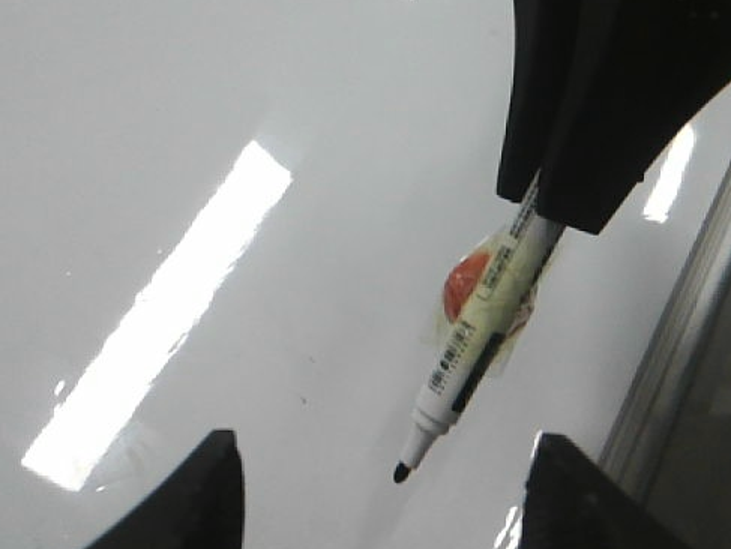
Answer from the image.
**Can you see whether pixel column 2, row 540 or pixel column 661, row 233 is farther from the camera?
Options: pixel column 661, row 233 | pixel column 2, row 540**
pixel column 661, row 233

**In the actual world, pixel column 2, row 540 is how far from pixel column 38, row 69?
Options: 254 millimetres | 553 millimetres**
254 millimetres

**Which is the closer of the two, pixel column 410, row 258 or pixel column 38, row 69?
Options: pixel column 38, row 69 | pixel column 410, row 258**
pixel column 410, row 258

